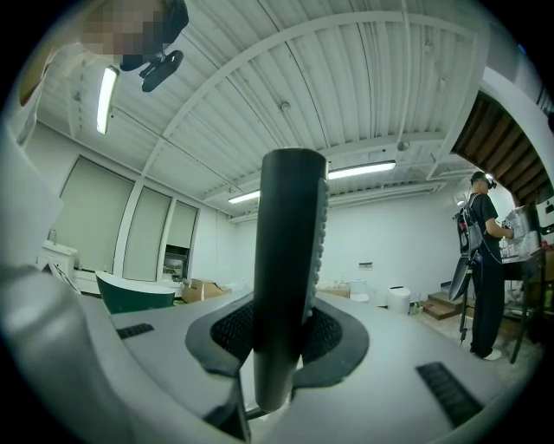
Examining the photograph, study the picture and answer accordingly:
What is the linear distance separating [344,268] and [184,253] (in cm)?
422.0

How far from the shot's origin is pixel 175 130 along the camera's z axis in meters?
1.511

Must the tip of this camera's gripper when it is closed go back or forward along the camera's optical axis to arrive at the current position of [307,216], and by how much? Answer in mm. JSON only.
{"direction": "back", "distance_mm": 52}

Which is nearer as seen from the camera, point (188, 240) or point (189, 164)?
point (189, 164)

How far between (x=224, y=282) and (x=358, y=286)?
3.830 meters

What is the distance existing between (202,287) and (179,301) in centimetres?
114.1

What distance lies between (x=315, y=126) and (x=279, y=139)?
1.950ft

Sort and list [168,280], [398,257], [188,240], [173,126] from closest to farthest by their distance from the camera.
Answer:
[173,126]
[398,257]
[168,280]
[188,240]

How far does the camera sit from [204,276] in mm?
3330

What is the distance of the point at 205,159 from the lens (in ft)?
7.411

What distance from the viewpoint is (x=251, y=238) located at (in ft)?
14.131

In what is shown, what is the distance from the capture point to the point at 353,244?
2.813m

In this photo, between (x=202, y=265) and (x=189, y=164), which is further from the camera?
(x=202, y=265)

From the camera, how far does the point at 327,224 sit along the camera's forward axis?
3.255 meters

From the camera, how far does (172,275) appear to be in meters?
2.790

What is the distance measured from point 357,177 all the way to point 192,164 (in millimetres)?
3616

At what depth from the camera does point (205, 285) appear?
2.233 m

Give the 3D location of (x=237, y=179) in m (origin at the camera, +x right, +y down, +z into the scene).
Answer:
(-0.956, -0.971, 2.881)

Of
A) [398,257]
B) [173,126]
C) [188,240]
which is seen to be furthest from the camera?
[188,240]

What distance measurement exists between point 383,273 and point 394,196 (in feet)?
5.969

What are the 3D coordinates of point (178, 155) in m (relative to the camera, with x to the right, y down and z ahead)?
(-1.953, -1.290, 2.020)

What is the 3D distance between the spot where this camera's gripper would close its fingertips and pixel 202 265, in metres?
4.098

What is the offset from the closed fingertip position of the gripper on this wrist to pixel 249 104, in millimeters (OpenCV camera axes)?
(-364, -1555, 1213)

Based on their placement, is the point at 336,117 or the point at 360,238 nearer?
the point at 336,117

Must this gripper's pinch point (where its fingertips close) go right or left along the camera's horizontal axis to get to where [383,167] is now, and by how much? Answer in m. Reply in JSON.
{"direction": "right", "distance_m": 1.767}

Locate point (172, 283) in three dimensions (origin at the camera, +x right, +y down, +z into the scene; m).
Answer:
(-2.633, 1.526, 2.534)

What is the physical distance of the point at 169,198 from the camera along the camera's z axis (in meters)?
2.855
